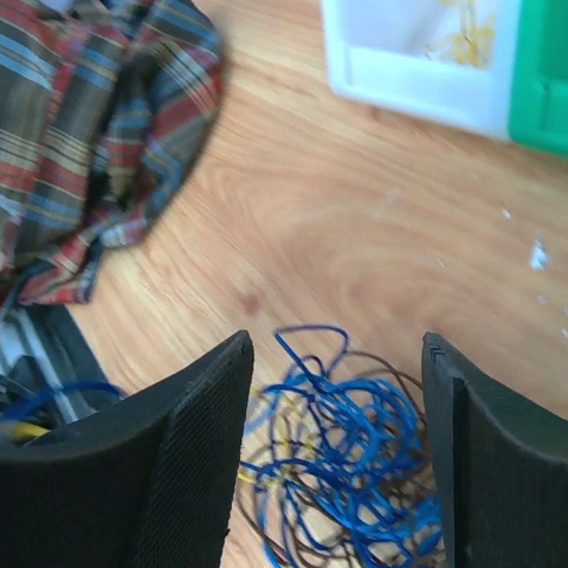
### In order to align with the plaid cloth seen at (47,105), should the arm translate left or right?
The plaid cloth? left.

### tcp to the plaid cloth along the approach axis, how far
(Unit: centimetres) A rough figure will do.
25 cm or so.

